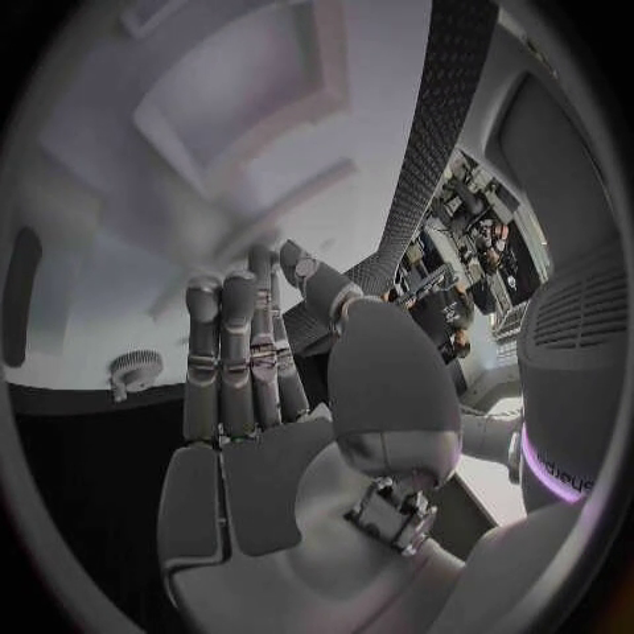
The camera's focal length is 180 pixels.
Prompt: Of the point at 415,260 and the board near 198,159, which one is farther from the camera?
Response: point at 415,260

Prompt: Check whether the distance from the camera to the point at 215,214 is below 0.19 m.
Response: Yes.

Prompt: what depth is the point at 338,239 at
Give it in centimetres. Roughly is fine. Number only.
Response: 17

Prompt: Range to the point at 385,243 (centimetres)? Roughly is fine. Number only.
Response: 26

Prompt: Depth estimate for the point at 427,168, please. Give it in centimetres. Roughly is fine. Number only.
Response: 14

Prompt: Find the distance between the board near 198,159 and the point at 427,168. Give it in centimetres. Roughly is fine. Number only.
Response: 21

